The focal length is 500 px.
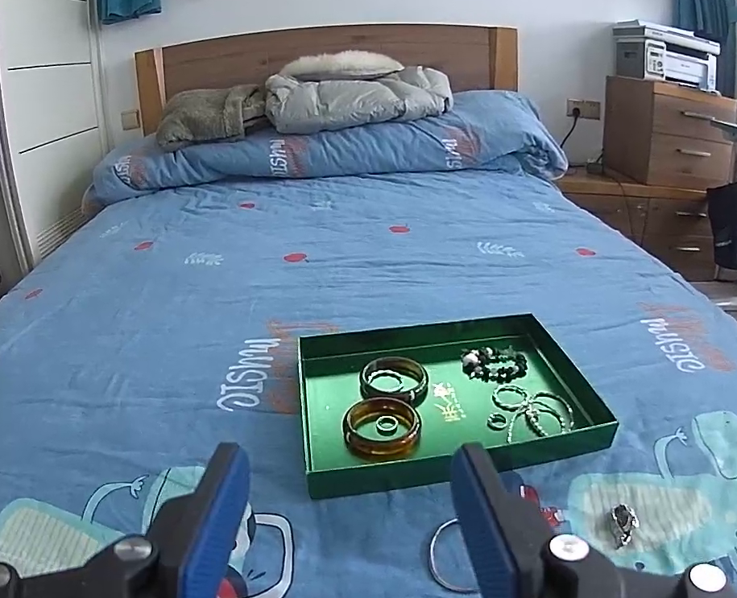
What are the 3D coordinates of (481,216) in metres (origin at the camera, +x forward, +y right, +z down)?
(1.138, 0.266, -0.197)

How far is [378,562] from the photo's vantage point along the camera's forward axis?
35.2 centimetres

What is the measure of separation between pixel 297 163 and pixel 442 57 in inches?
32.92

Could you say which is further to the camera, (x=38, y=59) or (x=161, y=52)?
(x=161, y=52)

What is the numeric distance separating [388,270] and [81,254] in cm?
73.4

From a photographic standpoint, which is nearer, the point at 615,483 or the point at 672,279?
the point at 615,483

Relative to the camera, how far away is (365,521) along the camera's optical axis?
1.266ft

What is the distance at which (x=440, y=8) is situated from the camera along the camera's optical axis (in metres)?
1.782

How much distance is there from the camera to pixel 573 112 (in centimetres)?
199.0

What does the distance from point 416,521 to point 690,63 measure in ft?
7.095

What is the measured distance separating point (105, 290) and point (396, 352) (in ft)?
1.876

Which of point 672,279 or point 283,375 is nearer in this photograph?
point 283,375

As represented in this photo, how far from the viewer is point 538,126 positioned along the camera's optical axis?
1.581 metres

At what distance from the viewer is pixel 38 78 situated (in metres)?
1.369

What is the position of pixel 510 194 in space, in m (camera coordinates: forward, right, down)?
(1.336, 0.400, -0.297)

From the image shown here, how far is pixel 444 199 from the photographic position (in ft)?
4.111

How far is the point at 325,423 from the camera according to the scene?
1.624 feet

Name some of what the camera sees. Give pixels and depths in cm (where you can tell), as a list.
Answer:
- dark bead bracelet (495, 362)
- small silver-dark ornament (624, 523): 35.5 cm
- silver bangle (439, 558)
- green tray (334, 473): 39.4 cm
- printer (668, 58): 159.5 cm
- dark green bangle (423, 380)
